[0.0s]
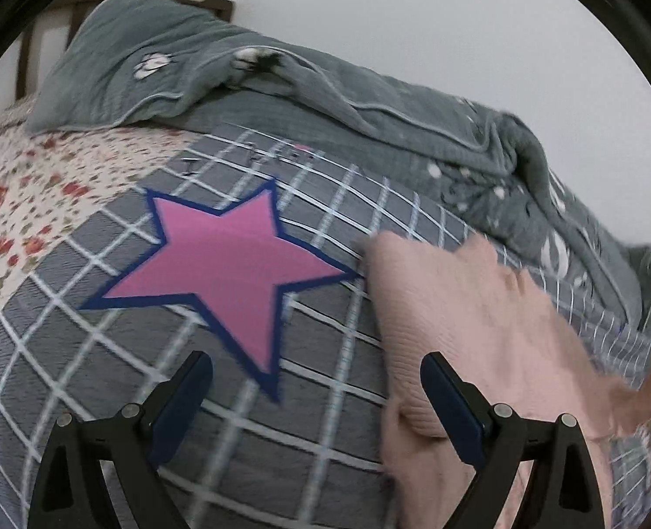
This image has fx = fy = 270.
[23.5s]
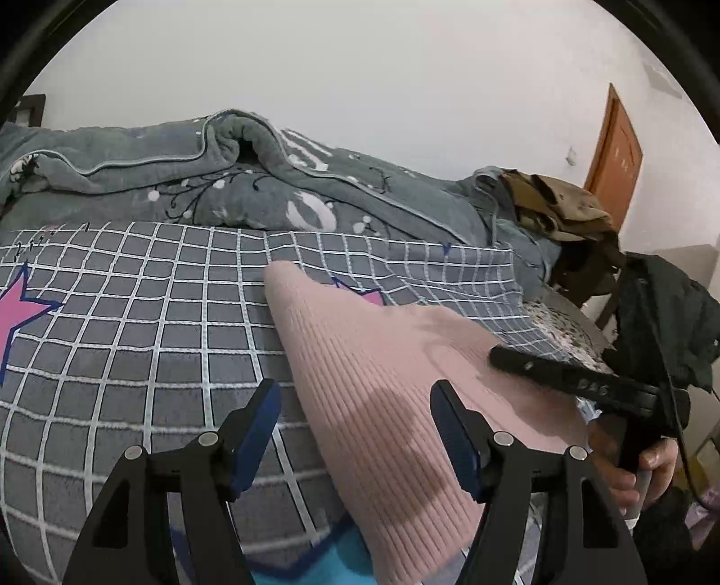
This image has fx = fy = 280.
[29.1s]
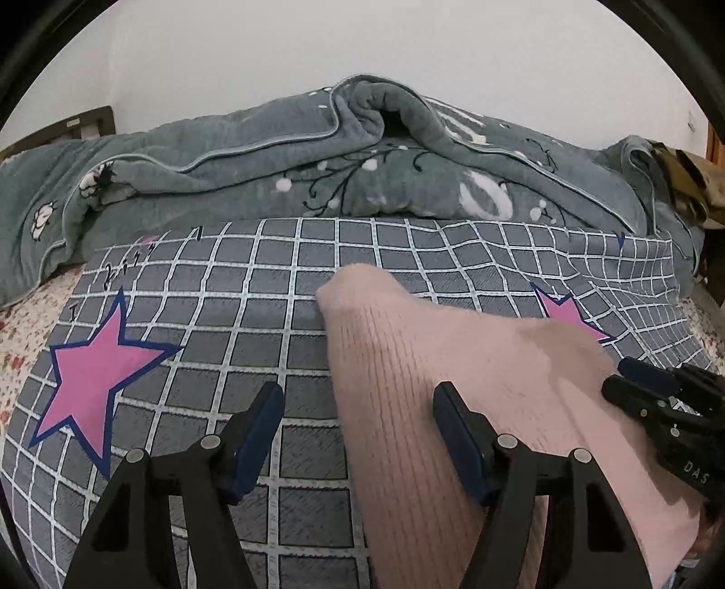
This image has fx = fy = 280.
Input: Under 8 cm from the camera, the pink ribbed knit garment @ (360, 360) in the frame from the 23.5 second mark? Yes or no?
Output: no
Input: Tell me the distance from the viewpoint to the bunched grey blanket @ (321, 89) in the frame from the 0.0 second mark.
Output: 30 cm
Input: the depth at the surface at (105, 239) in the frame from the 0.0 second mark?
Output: 14 cm
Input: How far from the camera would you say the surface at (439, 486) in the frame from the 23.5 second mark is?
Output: 11 cm
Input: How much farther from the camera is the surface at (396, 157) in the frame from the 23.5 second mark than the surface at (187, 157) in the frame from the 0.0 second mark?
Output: 56 cm
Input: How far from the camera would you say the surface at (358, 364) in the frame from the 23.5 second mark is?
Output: 17 cm
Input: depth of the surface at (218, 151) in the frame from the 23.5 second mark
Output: 35 cm
